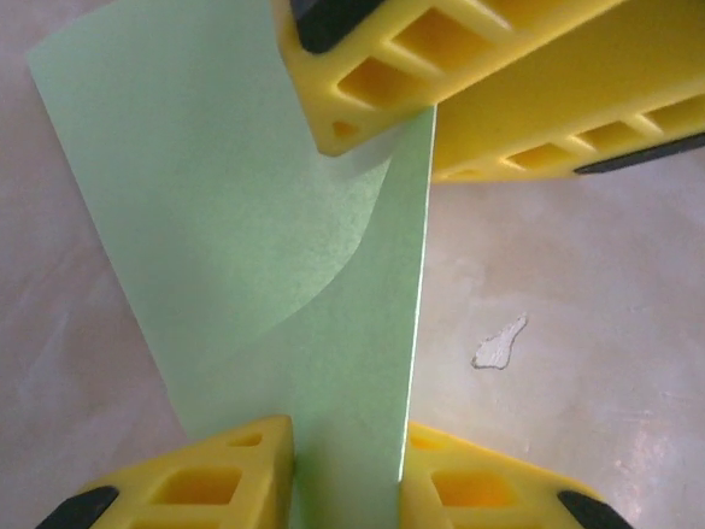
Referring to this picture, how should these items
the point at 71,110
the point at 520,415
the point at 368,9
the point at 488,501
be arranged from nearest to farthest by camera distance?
1. the point at 368,9
2. the point at 488,501
3. the point at 520,415
4. the point at 71,110

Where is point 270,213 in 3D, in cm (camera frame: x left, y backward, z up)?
(2.0, -11.7, 1.2)

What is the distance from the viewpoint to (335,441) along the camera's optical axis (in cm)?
9.3

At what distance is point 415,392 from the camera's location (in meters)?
0.106

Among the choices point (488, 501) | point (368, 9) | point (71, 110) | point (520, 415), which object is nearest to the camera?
point (368, 9)

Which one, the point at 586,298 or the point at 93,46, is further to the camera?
the point at 93,46

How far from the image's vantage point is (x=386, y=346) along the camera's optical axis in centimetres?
10.1

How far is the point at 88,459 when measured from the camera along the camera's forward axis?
0.099m

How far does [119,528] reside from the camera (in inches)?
2.13

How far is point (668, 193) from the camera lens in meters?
0.125

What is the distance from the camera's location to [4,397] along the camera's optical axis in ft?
0.340

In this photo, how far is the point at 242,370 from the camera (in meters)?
0.104

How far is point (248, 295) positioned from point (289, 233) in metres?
0.018

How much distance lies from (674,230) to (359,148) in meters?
0.082

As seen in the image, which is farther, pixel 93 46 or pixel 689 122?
pixel 93 46

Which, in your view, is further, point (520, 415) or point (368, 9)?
point (520, 415)

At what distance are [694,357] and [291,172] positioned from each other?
0.104m

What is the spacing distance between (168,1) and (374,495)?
5.89 inches

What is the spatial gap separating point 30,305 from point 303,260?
68mm

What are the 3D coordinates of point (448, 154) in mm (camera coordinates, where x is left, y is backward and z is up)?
(-19, -95, 22)

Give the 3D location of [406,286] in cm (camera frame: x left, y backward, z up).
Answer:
(-1.1, -10.2, -0.5)

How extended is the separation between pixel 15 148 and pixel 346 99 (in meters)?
0.111

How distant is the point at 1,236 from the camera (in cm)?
11.8
